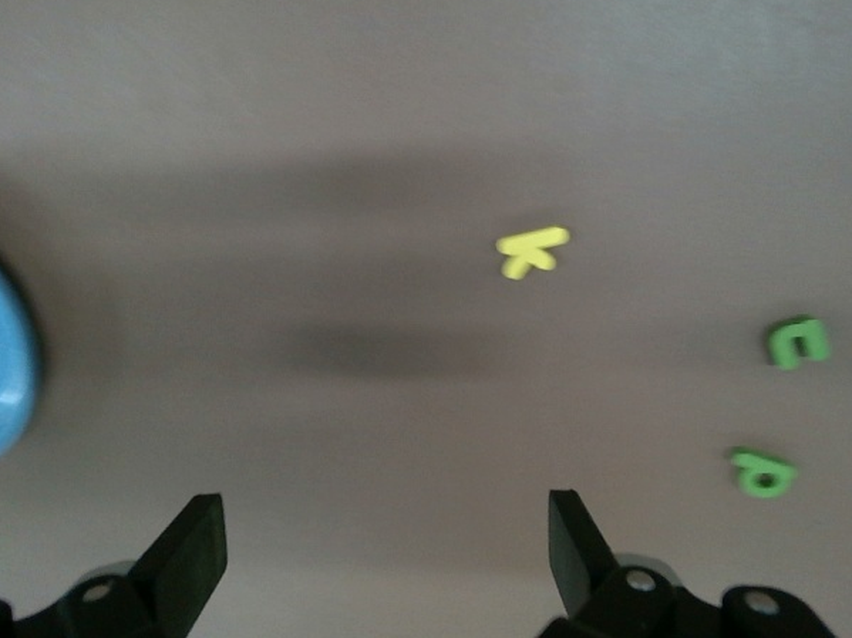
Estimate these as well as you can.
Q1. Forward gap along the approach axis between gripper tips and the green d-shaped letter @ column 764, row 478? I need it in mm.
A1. 140 millimetres

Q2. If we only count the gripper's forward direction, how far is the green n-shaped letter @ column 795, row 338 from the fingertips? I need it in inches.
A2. 4.8 inches

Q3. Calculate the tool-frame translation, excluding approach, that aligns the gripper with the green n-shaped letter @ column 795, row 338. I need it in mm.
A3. right: 205 millimetres; up: 25 millimetres

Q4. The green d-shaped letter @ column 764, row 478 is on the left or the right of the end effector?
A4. right

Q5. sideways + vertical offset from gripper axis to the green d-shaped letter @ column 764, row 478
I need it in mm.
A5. right: 207 millimetres; down: 59 millimetres

